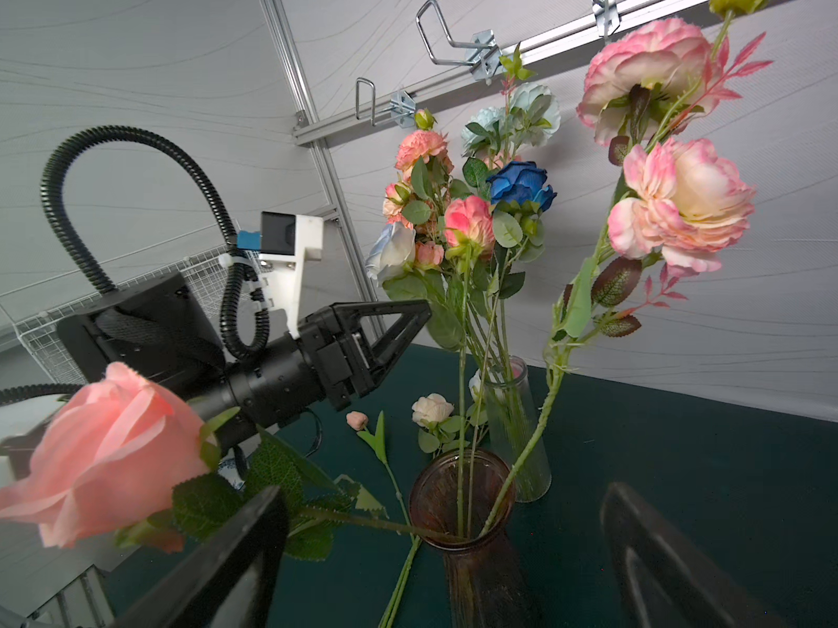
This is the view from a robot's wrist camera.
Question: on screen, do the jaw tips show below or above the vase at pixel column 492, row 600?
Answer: above

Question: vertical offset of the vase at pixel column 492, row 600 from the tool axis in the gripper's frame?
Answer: 30.1 centimeters down

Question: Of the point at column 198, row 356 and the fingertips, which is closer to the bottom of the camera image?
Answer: the fingertips

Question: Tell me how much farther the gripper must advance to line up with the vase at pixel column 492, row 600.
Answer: 12.4 centimeters

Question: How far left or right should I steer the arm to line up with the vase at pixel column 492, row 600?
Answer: 5.0 centimeters right

